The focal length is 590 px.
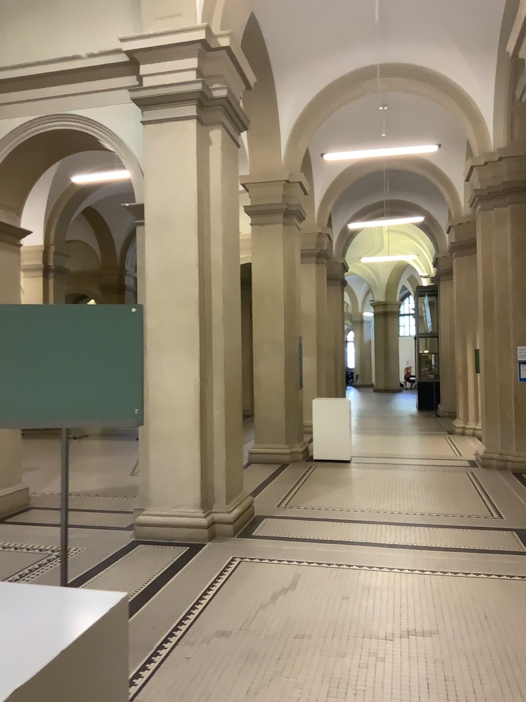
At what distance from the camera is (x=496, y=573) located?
4.37 metres

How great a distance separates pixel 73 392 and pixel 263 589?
2754mm

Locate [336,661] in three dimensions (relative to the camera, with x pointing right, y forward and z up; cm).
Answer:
(40, 314, -170)

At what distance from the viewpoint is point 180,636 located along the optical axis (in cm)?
343

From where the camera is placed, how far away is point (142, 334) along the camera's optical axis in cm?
200

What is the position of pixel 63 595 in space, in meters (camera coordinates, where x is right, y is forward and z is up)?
(-0.52, 1.52, -0.65)

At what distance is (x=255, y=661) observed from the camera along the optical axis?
3.15m

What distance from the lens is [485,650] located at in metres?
3.26

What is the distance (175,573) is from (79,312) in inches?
120

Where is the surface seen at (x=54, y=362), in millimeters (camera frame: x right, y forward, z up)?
(-679, 1922, -61)

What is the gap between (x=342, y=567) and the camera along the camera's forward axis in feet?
14.8

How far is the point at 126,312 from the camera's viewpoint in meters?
1.95

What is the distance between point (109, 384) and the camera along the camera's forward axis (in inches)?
76.1

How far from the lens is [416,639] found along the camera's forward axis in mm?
3381
